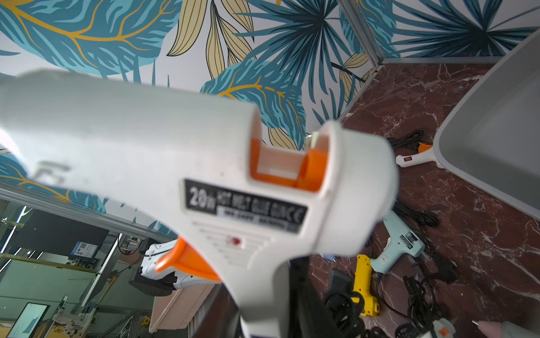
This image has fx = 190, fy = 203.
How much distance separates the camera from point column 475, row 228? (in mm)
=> 354
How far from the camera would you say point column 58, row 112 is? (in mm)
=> 39
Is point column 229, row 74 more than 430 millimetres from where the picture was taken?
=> Yes
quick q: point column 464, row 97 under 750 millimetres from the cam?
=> Yes
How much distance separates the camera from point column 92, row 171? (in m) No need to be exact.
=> 0.04
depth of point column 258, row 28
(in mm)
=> 571
